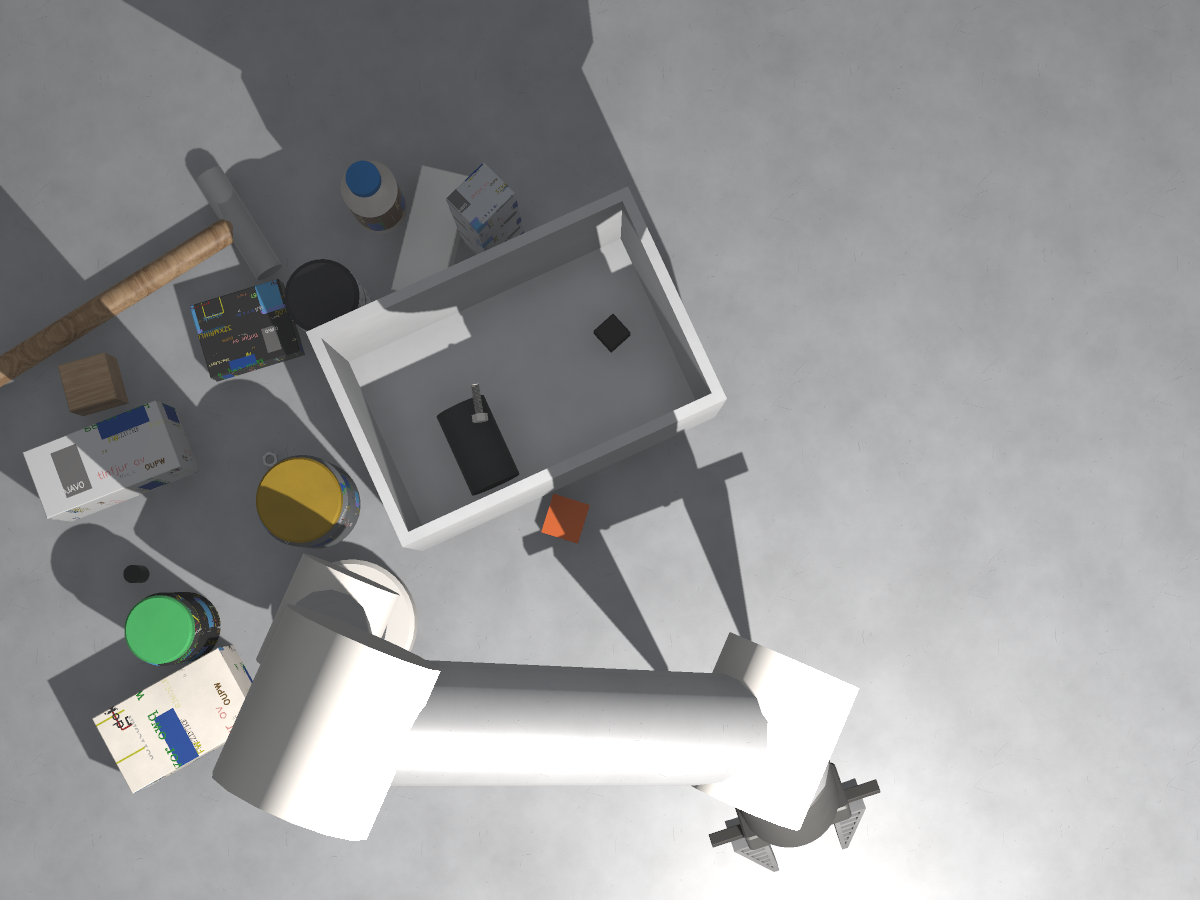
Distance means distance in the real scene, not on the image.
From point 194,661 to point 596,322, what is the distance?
481 millimetres

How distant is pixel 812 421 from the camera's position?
168.7 centimetres

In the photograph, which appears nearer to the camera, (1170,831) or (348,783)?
(348,783)

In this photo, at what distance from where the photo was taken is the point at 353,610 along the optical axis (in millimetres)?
1328

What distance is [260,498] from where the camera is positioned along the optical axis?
157.4 cm

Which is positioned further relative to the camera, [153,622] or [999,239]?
[999,239]

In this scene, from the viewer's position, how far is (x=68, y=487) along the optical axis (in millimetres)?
1608

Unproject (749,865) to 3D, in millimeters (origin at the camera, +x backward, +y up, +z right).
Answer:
(-1657, -382, 138)

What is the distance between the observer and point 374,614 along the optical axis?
1.483 m

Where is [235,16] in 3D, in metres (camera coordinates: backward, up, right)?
(-1.718, 0.414, -0.348)

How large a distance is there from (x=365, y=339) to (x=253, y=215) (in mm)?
189

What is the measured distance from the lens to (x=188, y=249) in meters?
1.675

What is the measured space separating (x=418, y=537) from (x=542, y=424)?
0.731 ft

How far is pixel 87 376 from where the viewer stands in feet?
5.405

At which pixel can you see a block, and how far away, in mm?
(429,229), 1667 mm

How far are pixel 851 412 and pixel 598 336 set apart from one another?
248 mm

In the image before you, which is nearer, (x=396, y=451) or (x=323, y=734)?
(x=323, y=734)

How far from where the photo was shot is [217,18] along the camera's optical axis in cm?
171.8
